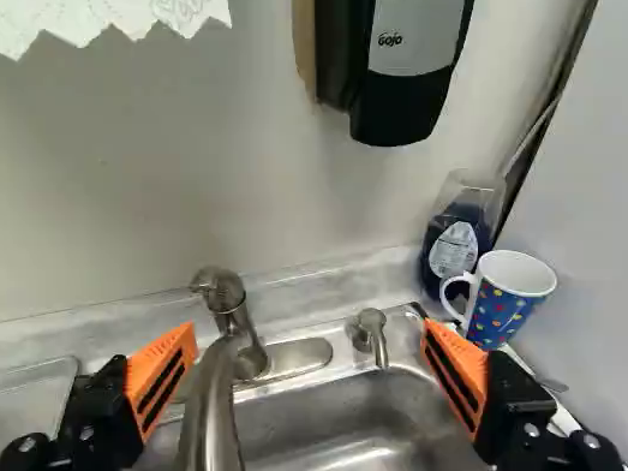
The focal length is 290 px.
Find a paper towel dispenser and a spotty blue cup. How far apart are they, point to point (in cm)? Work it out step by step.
Paper towel dispenser: at (393, 18), depth ≈ 21.7 cm
Spotty blue cup: at (509, 282), depth ≈ 36.8 cm
Difference across the image ≈ 29.0 cm
Depth difference = 36.8 - 21.7 = 15.1 cm
Total distance = √(difference across the image² + depth difference²) = √(29.0² + 15.1²) = 32.7 cm
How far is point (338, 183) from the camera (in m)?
0.403
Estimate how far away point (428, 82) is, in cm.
24.9
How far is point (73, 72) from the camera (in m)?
0.263
